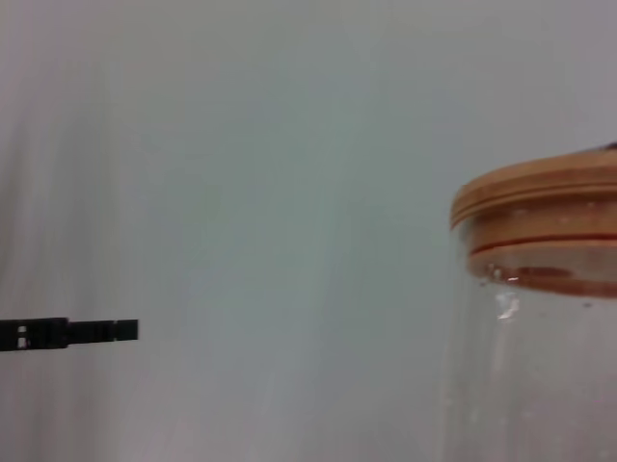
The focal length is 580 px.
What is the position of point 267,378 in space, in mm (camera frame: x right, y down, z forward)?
(-31, 95, 378)

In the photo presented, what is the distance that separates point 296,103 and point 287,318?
149 mm

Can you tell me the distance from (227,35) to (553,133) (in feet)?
0.786

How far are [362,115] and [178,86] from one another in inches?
5.10

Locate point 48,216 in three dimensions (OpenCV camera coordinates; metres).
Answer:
(-0.174, -0.011, 0.386)

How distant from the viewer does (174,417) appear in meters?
0.372

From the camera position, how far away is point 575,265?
0.888 feet

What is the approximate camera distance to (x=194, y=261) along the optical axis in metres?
0.388

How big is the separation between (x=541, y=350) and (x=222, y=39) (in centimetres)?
29.0

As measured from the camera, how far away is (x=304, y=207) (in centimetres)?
39.7

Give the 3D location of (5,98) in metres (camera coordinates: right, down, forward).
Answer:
(-0.208, -0.090, 0.395)

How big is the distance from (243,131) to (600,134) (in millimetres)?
249

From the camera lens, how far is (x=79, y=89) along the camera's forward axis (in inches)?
15.80

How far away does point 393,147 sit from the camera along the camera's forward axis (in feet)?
1.332

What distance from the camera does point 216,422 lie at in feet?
1.223

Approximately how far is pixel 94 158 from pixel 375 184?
190 millimetres

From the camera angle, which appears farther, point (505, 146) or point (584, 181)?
point (505, 146)

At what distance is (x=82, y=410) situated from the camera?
1.209 ft

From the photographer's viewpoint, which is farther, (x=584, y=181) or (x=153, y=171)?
(x=153, y=171)

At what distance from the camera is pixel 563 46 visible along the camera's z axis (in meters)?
0.423

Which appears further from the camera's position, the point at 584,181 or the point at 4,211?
the point at 4,211
